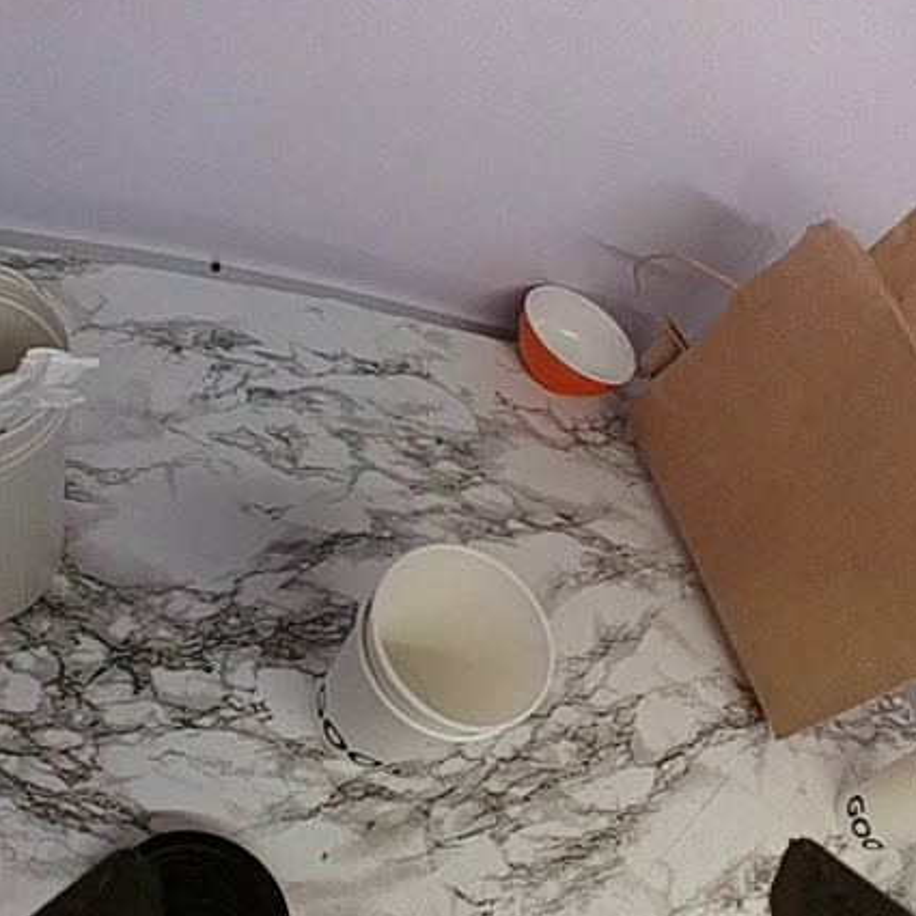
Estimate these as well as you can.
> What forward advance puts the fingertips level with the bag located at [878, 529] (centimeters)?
30.8 cm.
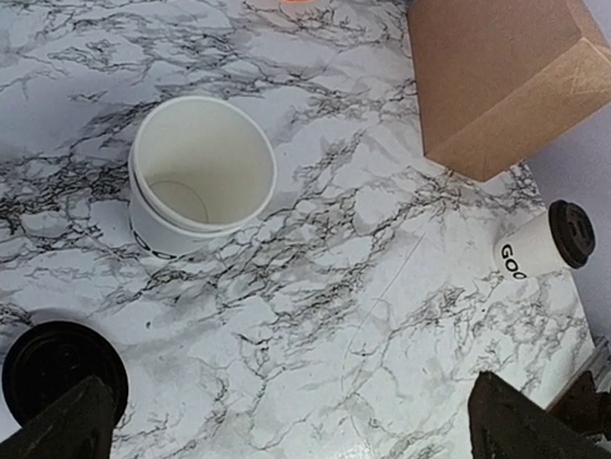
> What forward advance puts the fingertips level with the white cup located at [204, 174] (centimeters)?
23.3 cm.
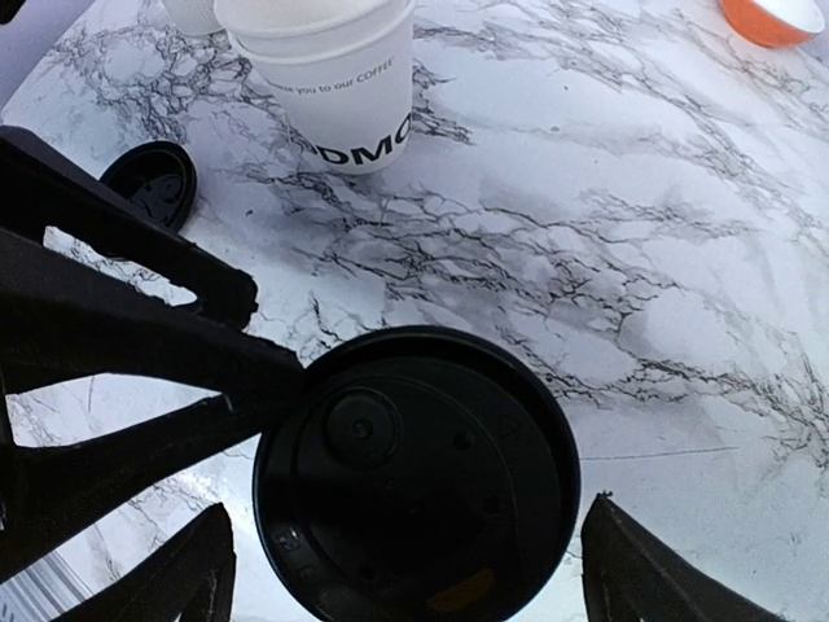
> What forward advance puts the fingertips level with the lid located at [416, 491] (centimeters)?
0.7 cm.
